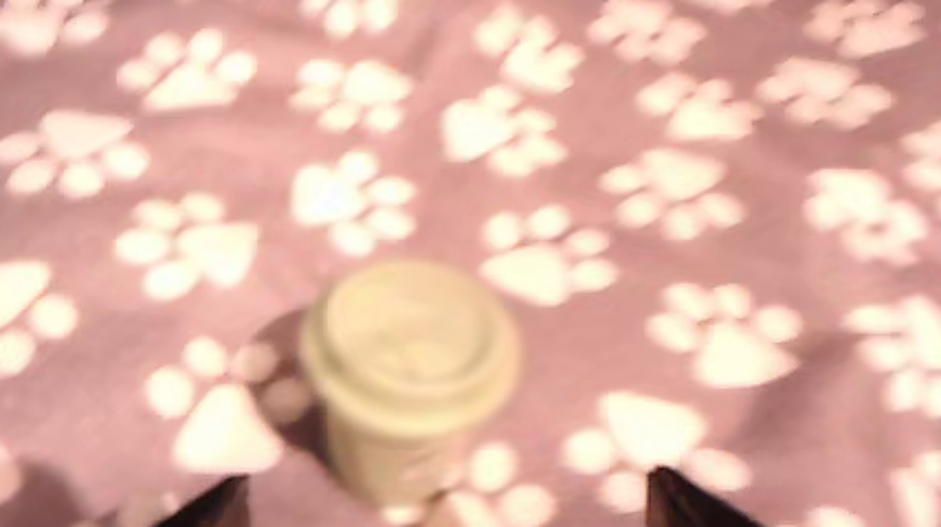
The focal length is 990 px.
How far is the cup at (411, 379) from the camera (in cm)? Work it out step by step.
Physical size: about 3.3 cm
Edges: (323, 405), (517, 349)
Size in pixels = sqrt((517 - 323)^2 + (405 - 349)^2) = 202 px
Distance = focal length * physical size / size in pixels = 990 * 3.3 / 202 = 16.2 cm
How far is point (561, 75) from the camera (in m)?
0.278
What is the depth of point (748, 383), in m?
0.213
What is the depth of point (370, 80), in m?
0.269
